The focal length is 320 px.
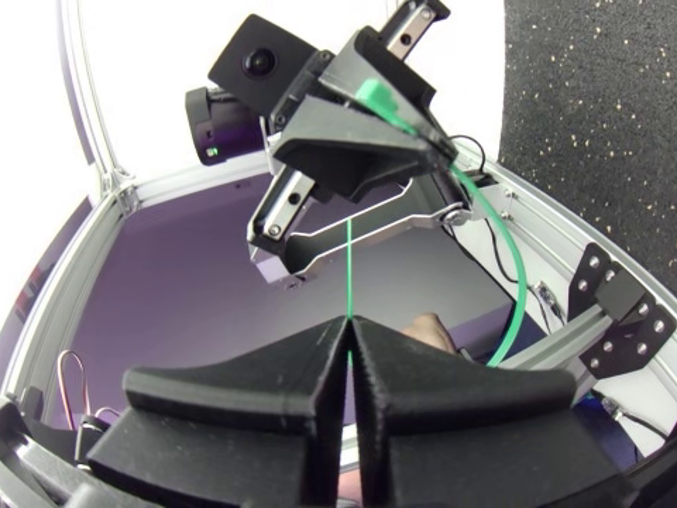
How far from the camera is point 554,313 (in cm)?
41.7

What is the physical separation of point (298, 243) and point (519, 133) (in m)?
0.367

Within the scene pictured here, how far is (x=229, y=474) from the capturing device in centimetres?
3.1

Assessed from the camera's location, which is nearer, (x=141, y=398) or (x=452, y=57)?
(x=141, y=398)

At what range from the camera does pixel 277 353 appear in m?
0.064

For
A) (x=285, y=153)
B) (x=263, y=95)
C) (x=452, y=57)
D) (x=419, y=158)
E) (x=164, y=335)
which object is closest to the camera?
(x=419, y=158)

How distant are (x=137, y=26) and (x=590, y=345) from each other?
95.7cm

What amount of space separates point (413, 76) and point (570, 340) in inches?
10.46

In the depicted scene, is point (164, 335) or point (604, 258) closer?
point (604, 258)

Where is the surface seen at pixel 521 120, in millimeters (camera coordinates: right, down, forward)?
(266, -193, 384)

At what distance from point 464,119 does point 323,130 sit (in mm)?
538

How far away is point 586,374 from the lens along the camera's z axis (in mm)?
334

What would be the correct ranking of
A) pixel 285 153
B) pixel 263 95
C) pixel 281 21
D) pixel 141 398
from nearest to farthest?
1. pixel 141 398
2. pixel 285 153
3. pixel 263 95
4. pixel 281 21

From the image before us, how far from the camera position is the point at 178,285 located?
5.441 ft

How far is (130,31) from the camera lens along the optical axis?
1.552 feet

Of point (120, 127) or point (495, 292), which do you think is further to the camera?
point (495, 292)

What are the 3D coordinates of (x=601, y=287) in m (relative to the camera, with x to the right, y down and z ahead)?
(0.309, 0.044, 0.283)

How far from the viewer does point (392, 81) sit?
0.128m

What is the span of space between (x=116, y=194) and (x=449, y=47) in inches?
31.17

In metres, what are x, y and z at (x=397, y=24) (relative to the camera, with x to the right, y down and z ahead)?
(0.029, -0.118, 0.133)

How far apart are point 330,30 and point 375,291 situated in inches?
50.05

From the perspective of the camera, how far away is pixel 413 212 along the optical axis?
0.421m

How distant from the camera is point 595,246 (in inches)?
11.29
